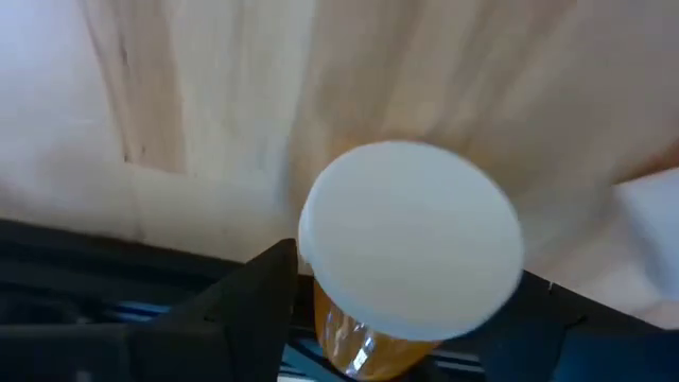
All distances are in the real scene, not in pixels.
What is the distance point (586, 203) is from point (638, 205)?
0.038ft

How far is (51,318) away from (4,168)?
57mm

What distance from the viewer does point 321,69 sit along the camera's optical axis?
0.239ft

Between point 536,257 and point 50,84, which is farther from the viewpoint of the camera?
point 536,257

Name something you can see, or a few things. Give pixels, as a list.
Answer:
- orange bottle (350, 340)

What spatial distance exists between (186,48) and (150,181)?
1.83 inches

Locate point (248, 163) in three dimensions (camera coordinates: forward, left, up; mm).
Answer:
(93, 25, 8)

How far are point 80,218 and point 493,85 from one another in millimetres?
131

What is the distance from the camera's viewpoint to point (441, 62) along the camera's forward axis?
7.0cm

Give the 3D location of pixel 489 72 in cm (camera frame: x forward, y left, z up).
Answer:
(7.2, -3.1, 2.6)

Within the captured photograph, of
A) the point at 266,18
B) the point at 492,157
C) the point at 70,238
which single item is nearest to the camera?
the point at 266,18

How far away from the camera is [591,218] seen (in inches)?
4.14

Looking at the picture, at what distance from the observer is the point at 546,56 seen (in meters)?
0.07

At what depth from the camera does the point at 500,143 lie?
85 millimetres

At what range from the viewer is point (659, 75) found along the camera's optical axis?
0.07 metres

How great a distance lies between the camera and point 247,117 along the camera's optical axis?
0.08 meters

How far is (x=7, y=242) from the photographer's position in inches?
4.48

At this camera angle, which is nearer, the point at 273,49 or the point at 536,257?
the point at 273,49
